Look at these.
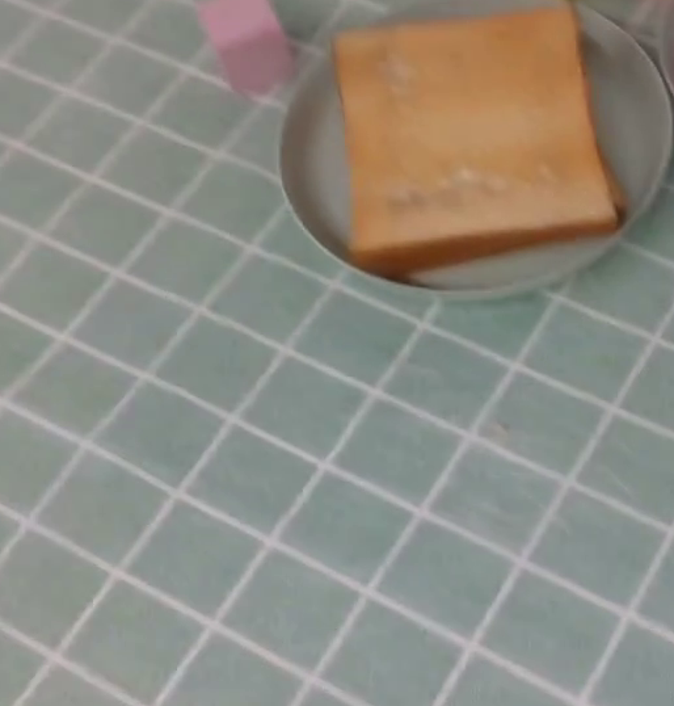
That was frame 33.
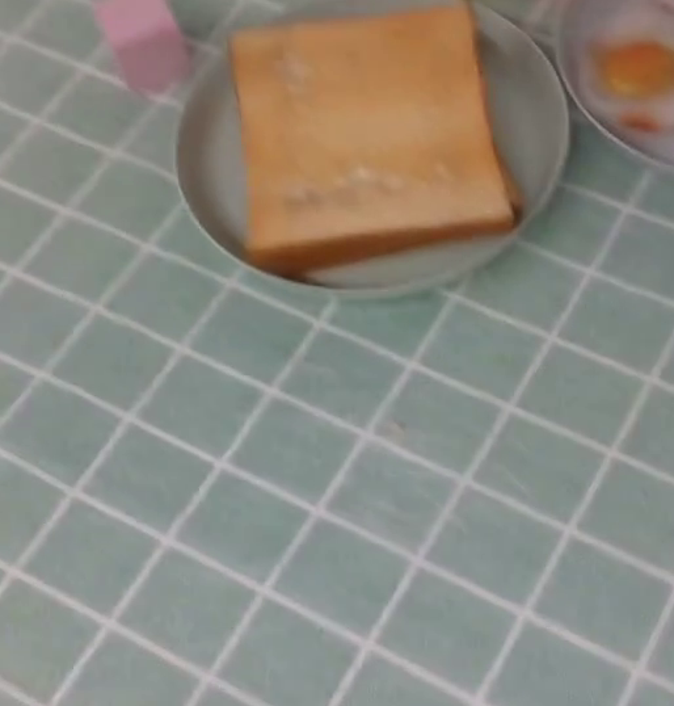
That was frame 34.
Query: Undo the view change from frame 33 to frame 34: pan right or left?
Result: left
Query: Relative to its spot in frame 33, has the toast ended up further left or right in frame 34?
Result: left
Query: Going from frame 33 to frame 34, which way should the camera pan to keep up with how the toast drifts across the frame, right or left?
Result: left
